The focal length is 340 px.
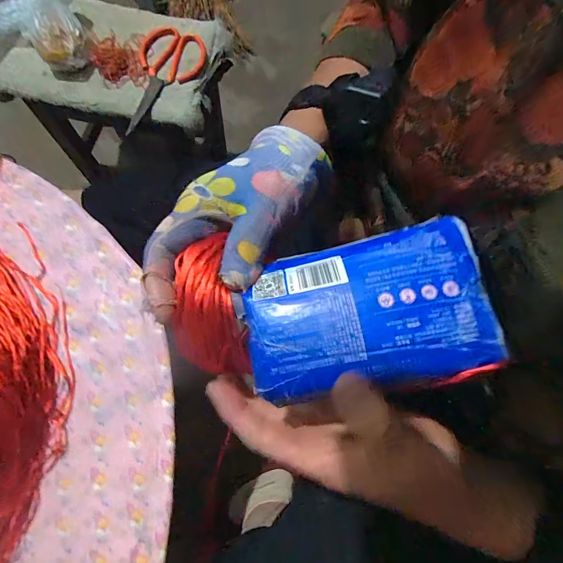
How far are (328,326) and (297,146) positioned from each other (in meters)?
0.119

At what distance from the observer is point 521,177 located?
155 millimetres

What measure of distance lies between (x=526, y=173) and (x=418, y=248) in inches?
2.07

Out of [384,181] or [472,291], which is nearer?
[472,291]

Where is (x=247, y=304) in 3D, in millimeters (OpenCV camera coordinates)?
(-19, 13, 182)

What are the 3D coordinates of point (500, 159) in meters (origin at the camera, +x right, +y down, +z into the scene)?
(0.098, -0.054, 0.162)

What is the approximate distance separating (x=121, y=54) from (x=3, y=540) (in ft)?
2.112

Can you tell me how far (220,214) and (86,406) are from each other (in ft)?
0.841

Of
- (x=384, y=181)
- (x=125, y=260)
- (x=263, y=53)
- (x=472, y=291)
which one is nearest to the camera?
(x=472, y=291)

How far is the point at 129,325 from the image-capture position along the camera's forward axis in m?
0.342

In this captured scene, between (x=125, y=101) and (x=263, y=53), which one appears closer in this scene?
(x=125, y=101)

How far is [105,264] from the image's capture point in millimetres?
360

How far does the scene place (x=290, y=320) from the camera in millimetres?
176

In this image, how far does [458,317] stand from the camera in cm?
17.1

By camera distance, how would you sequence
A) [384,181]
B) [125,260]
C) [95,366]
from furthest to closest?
[125,260] → [95,366] → [384,181]

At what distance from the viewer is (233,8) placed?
36.98 inches

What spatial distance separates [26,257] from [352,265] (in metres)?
0.364

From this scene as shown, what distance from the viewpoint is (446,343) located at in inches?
6.58

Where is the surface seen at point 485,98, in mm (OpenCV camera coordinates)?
(92, -82, 164)

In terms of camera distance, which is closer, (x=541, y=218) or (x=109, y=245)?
(x=541, y=218)

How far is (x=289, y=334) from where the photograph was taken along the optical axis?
0.173m

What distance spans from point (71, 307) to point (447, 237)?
1.156ft

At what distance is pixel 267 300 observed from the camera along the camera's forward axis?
0.595 ft
